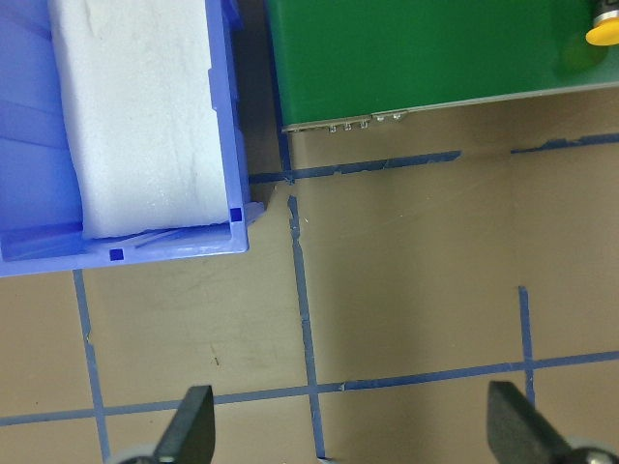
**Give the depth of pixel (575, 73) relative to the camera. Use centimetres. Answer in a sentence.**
I'd say 39.7 cm.

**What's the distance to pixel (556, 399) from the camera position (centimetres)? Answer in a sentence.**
Pixel (556, 399) sits about 50.0 cm away.

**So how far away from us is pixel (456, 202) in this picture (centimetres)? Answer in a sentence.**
Pixel (456, 202) sits about 47.9 cm away.

